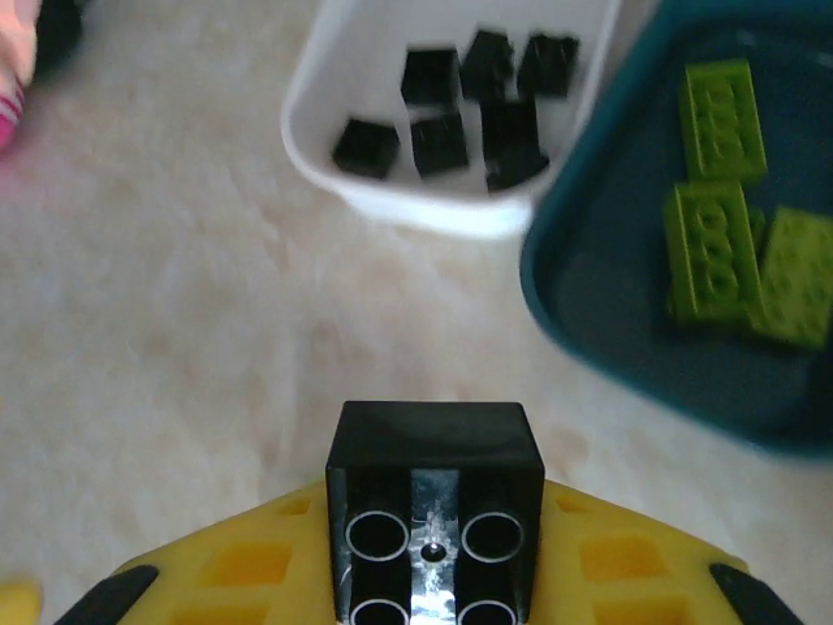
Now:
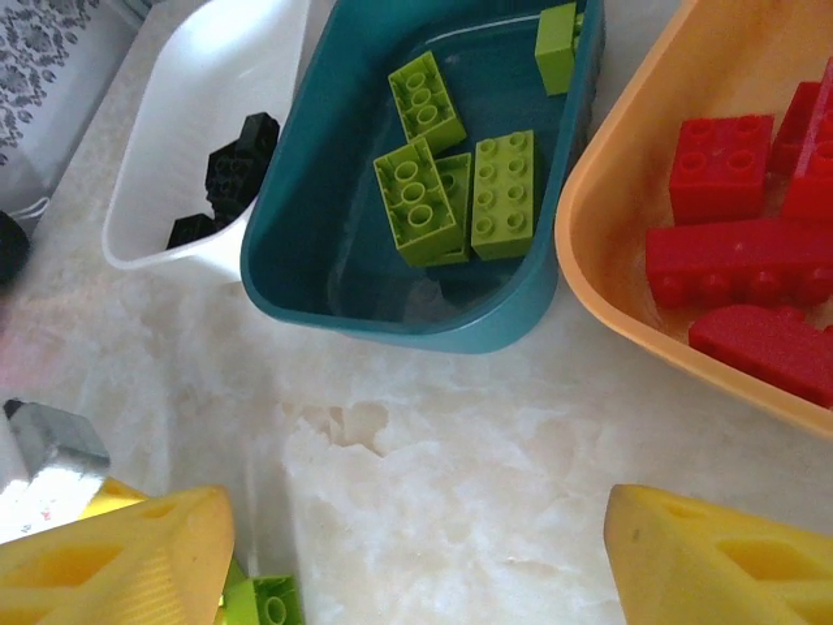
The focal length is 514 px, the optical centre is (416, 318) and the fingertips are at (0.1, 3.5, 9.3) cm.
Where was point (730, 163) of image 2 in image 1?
out of view
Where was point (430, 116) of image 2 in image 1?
[732, 148]
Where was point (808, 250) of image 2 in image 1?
out of view
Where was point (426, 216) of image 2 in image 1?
[725, 280]
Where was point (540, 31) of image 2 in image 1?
out of view
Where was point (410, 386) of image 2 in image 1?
[621, 430]
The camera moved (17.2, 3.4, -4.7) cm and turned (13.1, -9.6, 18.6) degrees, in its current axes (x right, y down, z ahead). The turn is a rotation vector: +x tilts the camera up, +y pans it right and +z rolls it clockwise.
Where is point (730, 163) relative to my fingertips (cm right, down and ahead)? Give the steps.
In image 1: out of view, so can't triangulate
Estimated depth ≈ 19.1 cm
Right of the camera = (x − centre x) × depth ÷ focal length = (730 − 416) × 19.1 ÷ 514 = 11.7 cm
Down from the camera = (y − centre y) × depth ÷ focal length = (163 − 318) × 19.1 ÷ 514 = -5.8 cm
From the fingertips = (right, down, depth) − fingertips = (11.7, -5.8, 19.1) − (0.1, 3.5, 9.3) = (11.6, -9.3, 9.8) cm
Between the fingers? no
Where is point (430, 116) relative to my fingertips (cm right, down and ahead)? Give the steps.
In image 1: (732, 148)
Lens distortion: small
Without the rotation = (732, 148) rotated by (-13.1, 9.6, -18.6) degrees = (776, 150)
Disparity in x = 776 − 430 = 346 px
Pixels from centre = 776 − 416 = 360 px
Depth = (focal length × move right − pixels from centre × move ahead) ÷ disparity = (514 × 17.2 − 360 × (-4.7)) ÷ 346 = (8840.8 − (-1692)) ÷ 346 = 10532.8 ÷ 346 = 30.4 cm
Right of the camera = (x − centre x) × depth ÷ focal length = (430 − 416) × 30.4 ÷ 514 = 0.8 cm
Down from the camera = (y − centre y) × depth ÷ focal length = (116 − 318) × 30.4 ÷ 514 = -11.9 cm
From the fingertips = (right, down, depth) − fingertips = (0.8, -11.9, 30.4) − (0.1, 3.5, 9.3) = (0.7, -15.4, 21.1) cm
Between the fingers? no
